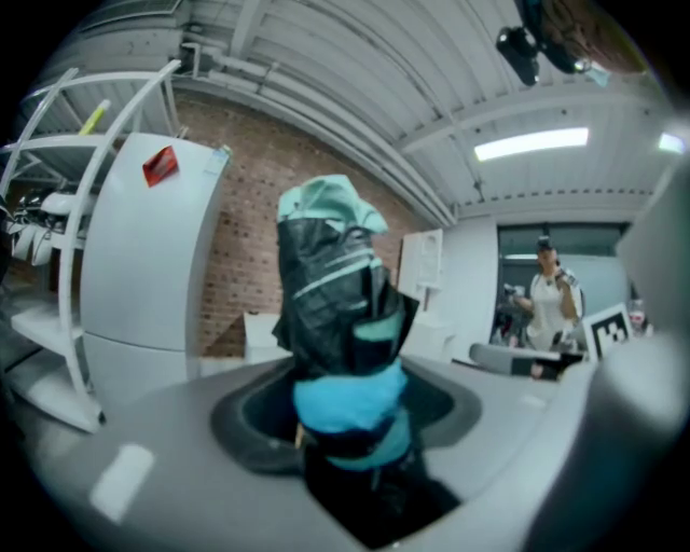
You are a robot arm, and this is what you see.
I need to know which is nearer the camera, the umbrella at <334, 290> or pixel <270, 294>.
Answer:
umbrella at <334, 290>
